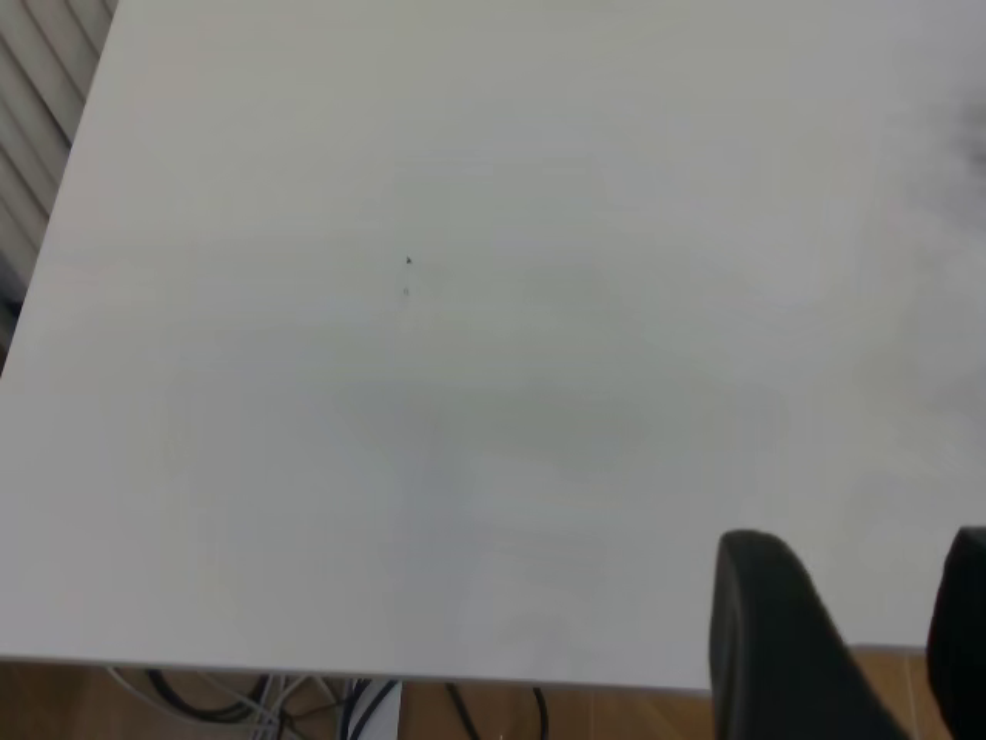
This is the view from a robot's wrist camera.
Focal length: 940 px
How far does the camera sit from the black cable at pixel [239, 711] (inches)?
57.7 inches
